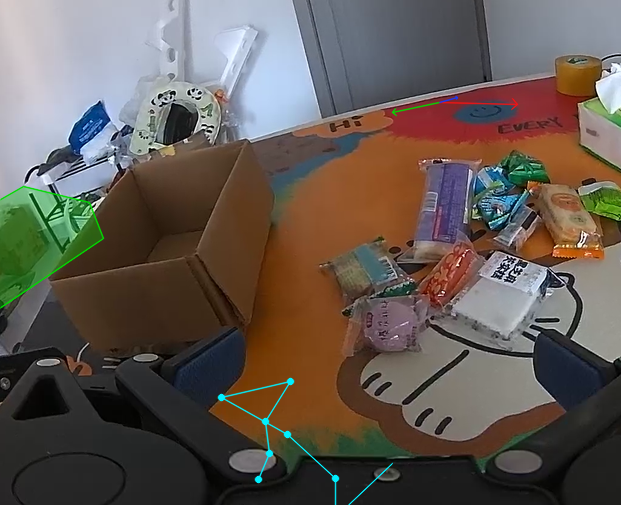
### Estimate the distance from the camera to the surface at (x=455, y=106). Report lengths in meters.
0.645 meters or so.

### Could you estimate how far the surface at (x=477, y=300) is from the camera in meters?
I'd estimate 0.305 meters.

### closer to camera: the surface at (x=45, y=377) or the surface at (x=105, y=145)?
Should be the surface at (x=45, y=377).

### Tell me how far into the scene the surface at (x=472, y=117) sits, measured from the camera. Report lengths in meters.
The camera is 0.603 meters from the surface at (x=472, y=117).

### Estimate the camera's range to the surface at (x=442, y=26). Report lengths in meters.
Depth: 1.870 meters.

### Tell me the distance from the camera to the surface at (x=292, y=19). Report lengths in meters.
Close to 1.846 meters.

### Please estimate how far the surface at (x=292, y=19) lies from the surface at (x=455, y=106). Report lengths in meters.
My estimate is 1.482 meters.

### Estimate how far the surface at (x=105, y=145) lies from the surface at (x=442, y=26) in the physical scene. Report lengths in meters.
Estimated: 1.690 meters.

